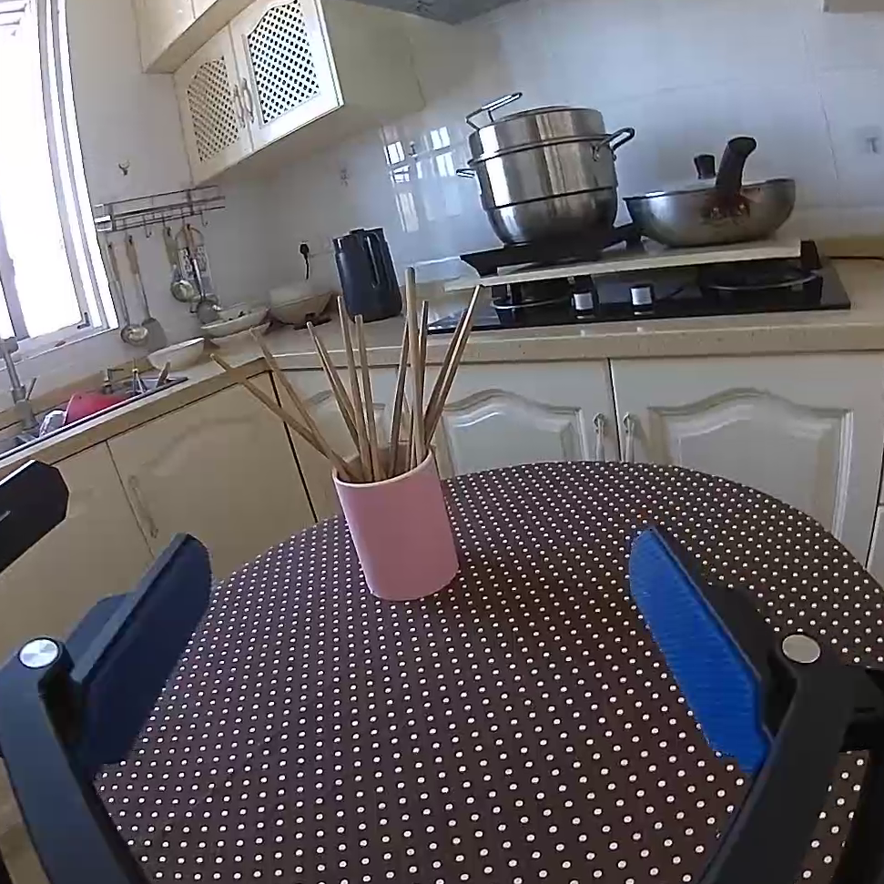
Question: If this picture were rotated 90 degrees clockwise, which of the black kettle or the pink cup would be further left?
Answer: the pink cup

Question: After a quarter turn clockwise of the image, which of the pink cup or the black kettle lies closer to the left edge?
Answer: the pink cup

